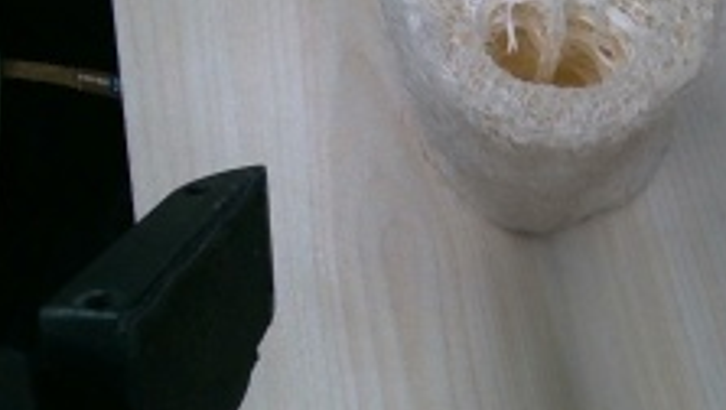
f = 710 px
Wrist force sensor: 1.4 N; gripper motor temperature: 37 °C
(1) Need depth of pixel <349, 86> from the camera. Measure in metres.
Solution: About 0.203 metres.
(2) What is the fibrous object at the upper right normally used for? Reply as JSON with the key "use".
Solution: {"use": "scrubbing"}
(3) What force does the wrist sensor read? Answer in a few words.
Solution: 1.4 N
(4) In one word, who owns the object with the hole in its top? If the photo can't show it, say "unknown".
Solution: Unknown
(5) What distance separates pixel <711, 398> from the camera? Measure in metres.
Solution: About 0.167 metres.
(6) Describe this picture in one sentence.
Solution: A pale, fibrous loofah stands on a light wood-grain surface, with a black gripper finger at the lower left.
